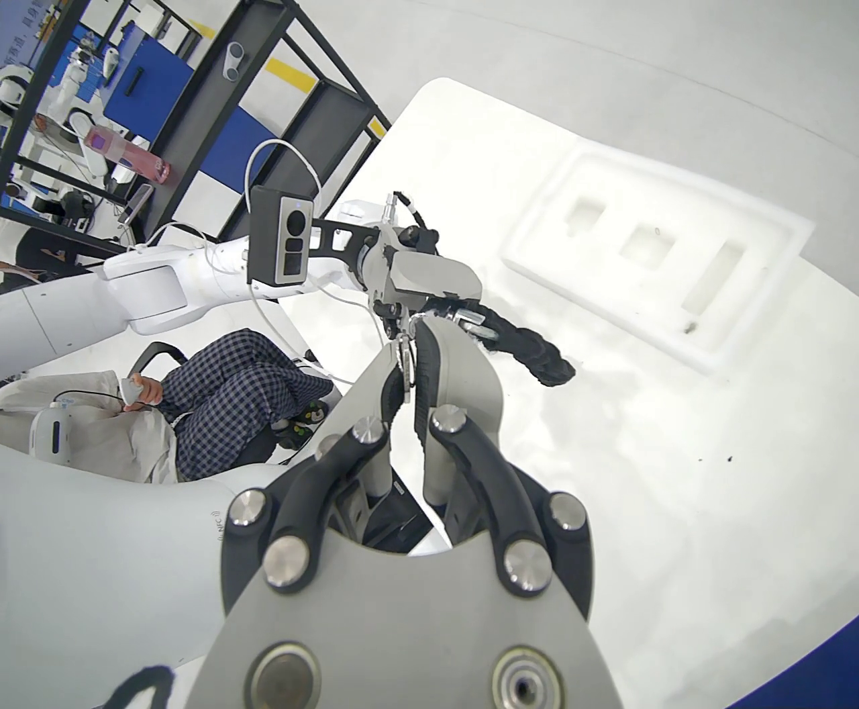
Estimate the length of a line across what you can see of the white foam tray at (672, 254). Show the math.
True size ≈ 21.3 cm
Edges: (612, 322), (693, 174)
Size in the image = sqrt((693 - 612)^2 + (322 - 174)^2) = 169 px
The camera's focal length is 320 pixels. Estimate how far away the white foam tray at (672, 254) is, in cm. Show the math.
Distance from the camera = focal length * true size / size in the image = 320 * 21.3 / 169 = 40.3 cm
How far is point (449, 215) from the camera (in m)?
0.57
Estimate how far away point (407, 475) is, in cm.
53.7
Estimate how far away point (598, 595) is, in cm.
38.4
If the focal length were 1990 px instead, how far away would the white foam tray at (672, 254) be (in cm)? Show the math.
Distance from the camera = focal length * true size / size in the image = 1990 * 21.3 / 169 = 250.8 cm
